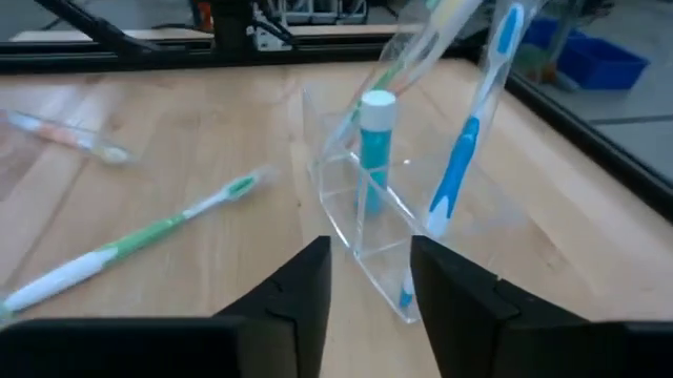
Operator: How far up or down in the gripper frame must the TCP shift to be aligned with the blue toothbrush at (463, 158)?
Robot: Up by 0.5 centimeters
Operator: Gripper-to-teal toothpaste tube at (373, 137) alignment offset, please.
Robot: Right by 1.3 centimeters / up by 0.9 centimeters
Operator: The blue toothbrush at (463, 158), left or right of the fingertips, and how much?
Robot: Right by 6.1 centimeters
Operator: How far in the gripper's pointing direction does the teal toothpaste tube at (373, 137) lie beyond the fingertips?
Robot: 12.9 centimeters
Operator: Along the gripper's pointing direction, how far is the fingertip plane from the blue toothbrush at (463, 158)?
Robot: 9.4 centimeters
